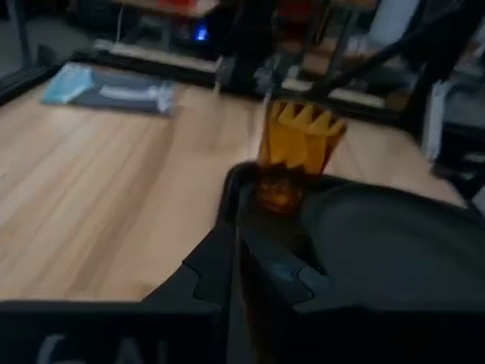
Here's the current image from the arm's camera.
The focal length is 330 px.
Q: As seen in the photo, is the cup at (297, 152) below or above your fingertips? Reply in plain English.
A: The cup at (297, 152) appears above the fingertips in the photo.
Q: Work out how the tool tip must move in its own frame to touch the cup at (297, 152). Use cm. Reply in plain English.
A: It's 8.4 centimetres right, 3.2 centimetres down and 24.9 centimetres forward.
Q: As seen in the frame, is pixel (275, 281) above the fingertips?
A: No.
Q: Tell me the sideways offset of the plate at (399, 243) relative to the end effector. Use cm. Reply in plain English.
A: That's 22.2 centimetres right.
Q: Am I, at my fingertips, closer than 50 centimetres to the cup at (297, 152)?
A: Yes
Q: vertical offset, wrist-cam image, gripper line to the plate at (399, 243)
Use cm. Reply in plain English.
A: It's 14.7 centimetres down.
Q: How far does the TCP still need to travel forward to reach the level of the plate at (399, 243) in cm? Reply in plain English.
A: About 25.5 centimetres.
